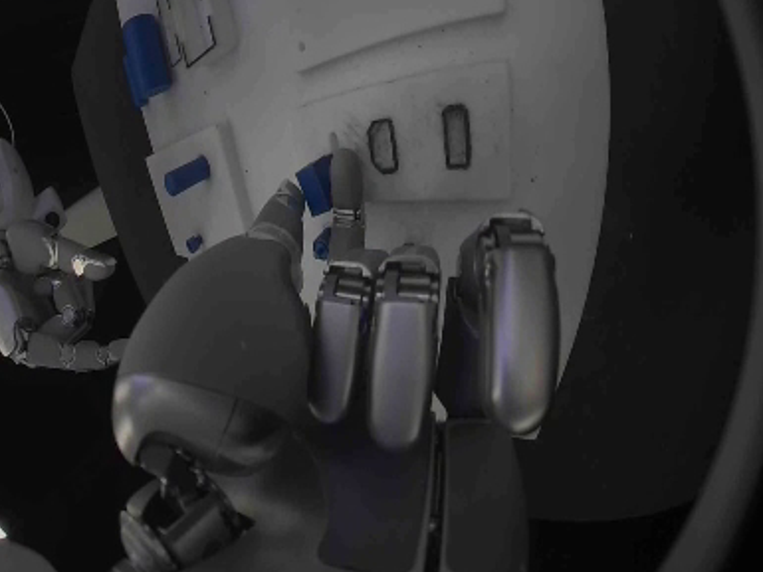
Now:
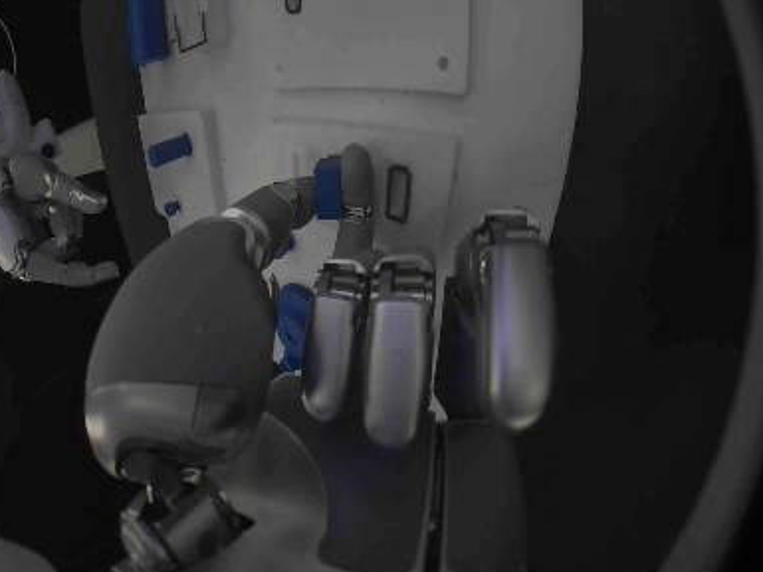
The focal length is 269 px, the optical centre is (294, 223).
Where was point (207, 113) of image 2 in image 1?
[223, 125]
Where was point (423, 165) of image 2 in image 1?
[478, 97]
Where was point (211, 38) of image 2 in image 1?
[219, 41]
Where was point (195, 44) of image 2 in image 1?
[203, 53]
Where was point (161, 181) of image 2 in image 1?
[180, 212]
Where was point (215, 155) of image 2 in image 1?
[236, 167]
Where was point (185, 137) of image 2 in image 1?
[201, 159]
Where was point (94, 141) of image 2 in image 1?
[102, 209]
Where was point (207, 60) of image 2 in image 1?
[215, 73]
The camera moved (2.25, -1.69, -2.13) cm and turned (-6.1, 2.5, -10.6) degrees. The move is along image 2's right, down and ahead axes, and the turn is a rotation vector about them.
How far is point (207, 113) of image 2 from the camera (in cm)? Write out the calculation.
Same point in image 1: (223, 125)
Lens distortion: too large to triangulate
Estimated depth ≈ 20.5 cm
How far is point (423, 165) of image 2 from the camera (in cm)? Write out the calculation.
Same point in image 1: (478, 97)
Lens distortion: too large to triangulate
Estimated depth ≈ 11.5 cm
